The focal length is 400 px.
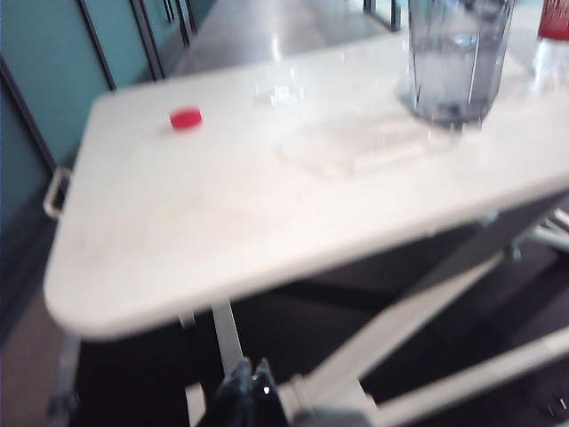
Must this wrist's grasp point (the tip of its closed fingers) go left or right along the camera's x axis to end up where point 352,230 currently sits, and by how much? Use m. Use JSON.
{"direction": "right", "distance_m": 0.046}

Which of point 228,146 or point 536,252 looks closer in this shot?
point 228,146

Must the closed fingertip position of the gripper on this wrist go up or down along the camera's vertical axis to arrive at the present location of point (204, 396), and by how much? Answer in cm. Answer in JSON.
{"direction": "down", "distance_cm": 19.4}

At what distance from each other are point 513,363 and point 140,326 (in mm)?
456

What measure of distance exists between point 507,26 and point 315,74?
0.264 meters

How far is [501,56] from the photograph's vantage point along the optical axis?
31.4 centimetres

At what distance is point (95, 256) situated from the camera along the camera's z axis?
25.5 cm

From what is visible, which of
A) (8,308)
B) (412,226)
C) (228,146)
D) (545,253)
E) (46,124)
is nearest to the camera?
(412,226)

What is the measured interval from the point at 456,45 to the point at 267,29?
5.024 meters

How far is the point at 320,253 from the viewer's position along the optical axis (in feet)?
0.778

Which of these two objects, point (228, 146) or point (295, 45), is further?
point (295, 45)

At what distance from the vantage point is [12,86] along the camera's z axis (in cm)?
154.5

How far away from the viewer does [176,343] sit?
1.943 ft

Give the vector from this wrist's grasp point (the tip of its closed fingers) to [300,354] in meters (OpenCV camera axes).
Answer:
(0.021, 0.153, 0.457)

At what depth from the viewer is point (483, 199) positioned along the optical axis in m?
0.259

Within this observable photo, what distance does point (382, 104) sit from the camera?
0.406 m

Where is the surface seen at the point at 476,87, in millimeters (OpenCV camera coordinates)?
(145, -100, 319)

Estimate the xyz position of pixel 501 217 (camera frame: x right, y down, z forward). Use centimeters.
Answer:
(23.2, 0.3, 44.9)

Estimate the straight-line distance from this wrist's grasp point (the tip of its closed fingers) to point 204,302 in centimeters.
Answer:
13.7

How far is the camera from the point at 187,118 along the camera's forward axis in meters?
0.422

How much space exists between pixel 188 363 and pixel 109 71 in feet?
7.896

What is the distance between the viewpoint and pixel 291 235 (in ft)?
0.819

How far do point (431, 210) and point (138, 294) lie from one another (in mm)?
181

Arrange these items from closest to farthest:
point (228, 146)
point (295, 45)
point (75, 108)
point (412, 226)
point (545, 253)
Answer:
1. point (412, 226)
2. point (228, 146)
3. point (545, 253)
4. point (75, 108)
5. point (295, 45)

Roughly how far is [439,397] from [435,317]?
5.02 inches

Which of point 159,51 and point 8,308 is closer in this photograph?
point 8,308

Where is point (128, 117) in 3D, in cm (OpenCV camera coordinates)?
(-19.1, -11.3, 47.3)
